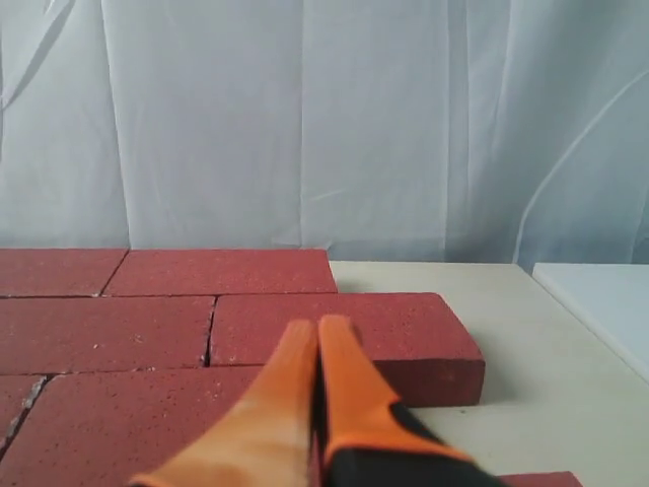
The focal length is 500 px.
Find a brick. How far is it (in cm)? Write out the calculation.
Position in the image: (149, 273)
Opposite edges: (117, 272), (331, 272)
Span in the image = 331 − 117 = 214 px
Actual span ≈ 23.2 cm
Depth = focal length × actual span ÷ span in the image = 500 × 23.2 ÷ 214 = 54.2 cm
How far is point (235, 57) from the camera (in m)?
0.643
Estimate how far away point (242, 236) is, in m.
0.730
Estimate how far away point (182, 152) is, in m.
0.682
